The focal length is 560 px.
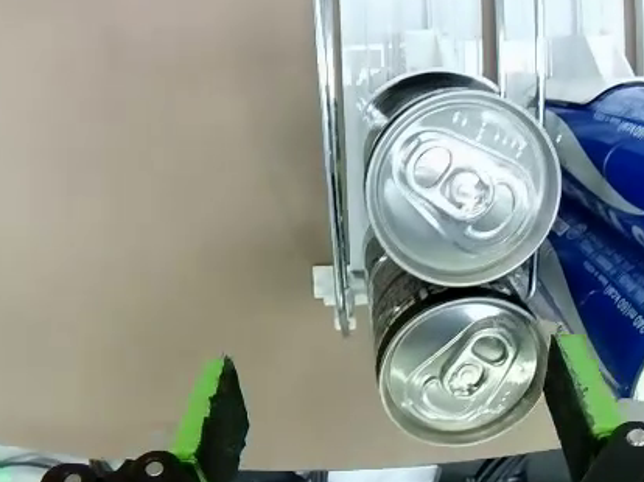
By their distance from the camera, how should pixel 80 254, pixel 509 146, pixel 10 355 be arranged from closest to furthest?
pixel 509 146 → pixel 80 254 → pixel 10 355

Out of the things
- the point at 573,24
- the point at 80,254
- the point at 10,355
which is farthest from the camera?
the point at 10,355

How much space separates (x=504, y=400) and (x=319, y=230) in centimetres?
14.0

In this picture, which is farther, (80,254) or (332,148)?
(80,254)

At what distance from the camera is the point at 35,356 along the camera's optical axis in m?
0.31

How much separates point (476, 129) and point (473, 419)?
8.7 centimetres

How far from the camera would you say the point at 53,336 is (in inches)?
12.01

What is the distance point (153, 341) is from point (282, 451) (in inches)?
3.97

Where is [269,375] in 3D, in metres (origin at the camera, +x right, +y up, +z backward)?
(-0.029, -0.074, -0.305)

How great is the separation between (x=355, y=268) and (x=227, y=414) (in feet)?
0.49

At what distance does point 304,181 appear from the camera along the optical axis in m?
0.27

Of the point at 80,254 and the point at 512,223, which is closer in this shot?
the point at 512,223

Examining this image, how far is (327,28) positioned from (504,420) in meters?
0.18

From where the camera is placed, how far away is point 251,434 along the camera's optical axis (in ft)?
1.05

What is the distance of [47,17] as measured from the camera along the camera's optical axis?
9.75 inches

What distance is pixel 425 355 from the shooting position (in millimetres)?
157

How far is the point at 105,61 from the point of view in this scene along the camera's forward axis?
25.4 centimetres

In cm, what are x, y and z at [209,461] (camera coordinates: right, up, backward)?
(-2.5, -4.8, -11.5)

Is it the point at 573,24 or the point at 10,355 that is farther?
the point at 10,355

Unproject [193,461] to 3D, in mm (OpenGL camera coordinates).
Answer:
(-26, -45, -107)

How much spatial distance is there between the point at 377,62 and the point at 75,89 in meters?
0.15

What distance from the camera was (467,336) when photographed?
155mm

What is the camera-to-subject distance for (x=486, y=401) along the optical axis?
16.1 cm
